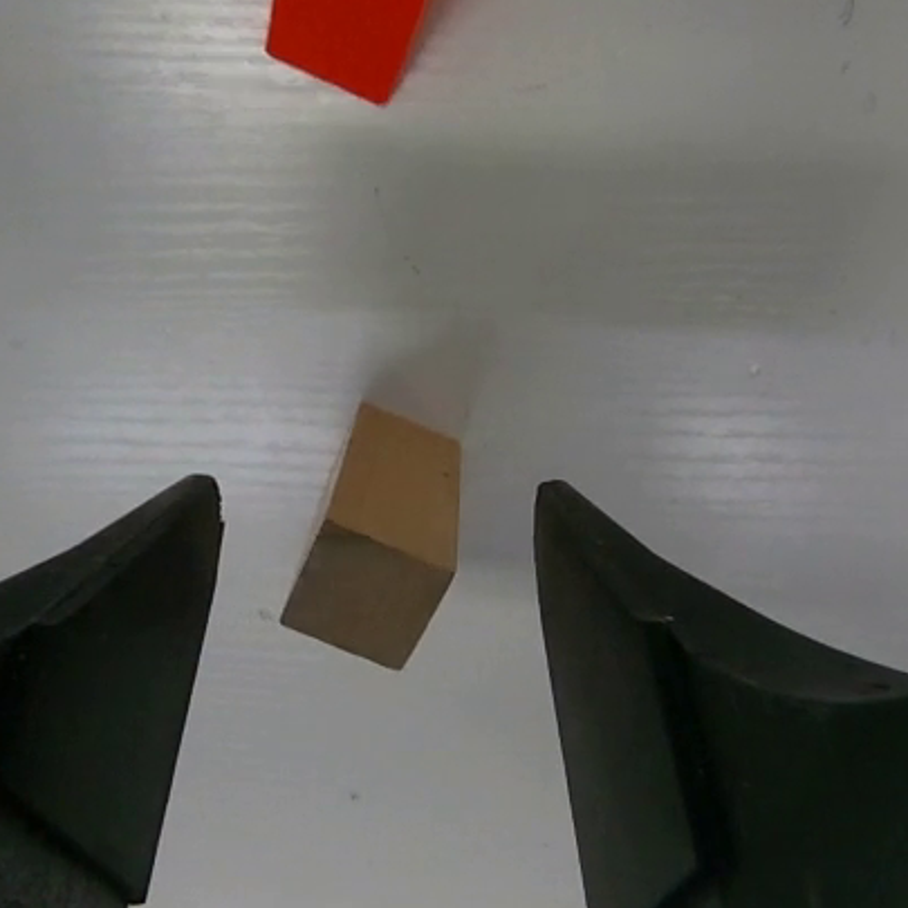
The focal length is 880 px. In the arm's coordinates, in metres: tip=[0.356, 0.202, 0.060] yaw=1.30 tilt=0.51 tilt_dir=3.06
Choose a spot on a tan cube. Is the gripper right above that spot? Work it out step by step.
Tan cube: pixel (380, 566)
Where the gripper would land: (378, 480)
Gap right in the picture ≈ 0.002 m
Gap up in the picture ≈ -0.010 m
Picture right, in the arm's axes = (cos(yaw), sin(yaw)) = (cos(1.30), sin(1.30)) = (0.267, 0.964)
Picture up, in the arm's axes = (-sin(yaw), cos(yaw)) = (-0.964, 0.267)
Move = gap right * picture right + gap up * picture up = 0.002 * (0.267, 0.964) + (-0.010) * (-0.964, 0.267) = (0.010, -0.001) m
Target = tip + move = (0.356, 0.202) + (0.010, -0.001) = (0.366, 0.201) m
Length of the move = sqrt(0.010^2 + (-0.001)^2) = 0.010 m
Lined up (within 0.02 m)? 0.010 < 0.02, so yes
